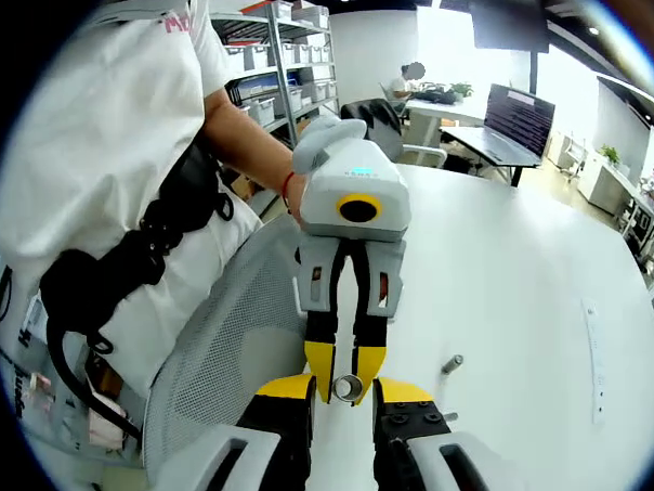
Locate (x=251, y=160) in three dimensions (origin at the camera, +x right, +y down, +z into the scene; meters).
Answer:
(-0.091, -0.103, 0.254)

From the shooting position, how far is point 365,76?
271.5cm

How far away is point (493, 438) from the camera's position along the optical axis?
0.17 meters

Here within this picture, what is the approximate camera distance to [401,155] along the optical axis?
1255mm

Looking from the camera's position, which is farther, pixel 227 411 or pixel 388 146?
pixel 388 146

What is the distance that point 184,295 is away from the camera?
0.19 meters

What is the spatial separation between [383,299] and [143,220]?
0.20 metres

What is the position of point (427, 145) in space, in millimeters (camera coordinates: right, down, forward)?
(891, -933, 1818)

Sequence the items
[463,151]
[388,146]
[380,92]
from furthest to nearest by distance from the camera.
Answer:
[380,92] > [463,151] > [388,146]

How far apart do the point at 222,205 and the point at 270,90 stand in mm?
2185

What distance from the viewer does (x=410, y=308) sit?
35.1cm

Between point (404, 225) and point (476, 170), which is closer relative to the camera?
point (404, 225)

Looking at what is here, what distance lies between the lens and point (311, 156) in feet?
0.47

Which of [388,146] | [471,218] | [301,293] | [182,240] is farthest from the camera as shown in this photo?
[388,146]

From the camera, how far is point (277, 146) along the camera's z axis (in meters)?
0.25

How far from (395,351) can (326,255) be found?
22.2cm

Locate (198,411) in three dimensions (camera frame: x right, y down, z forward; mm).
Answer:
(-162, 195, 194)

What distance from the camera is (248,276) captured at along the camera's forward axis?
1.038 ft

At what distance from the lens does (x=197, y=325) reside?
24.1cm

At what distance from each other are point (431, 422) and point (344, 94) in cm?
378.3

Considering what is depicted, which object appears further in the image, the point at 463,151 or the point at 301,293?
the point at 463,151

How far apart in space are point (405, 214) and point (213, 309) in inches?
10.05

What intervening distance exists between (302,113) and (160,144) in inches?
98.41
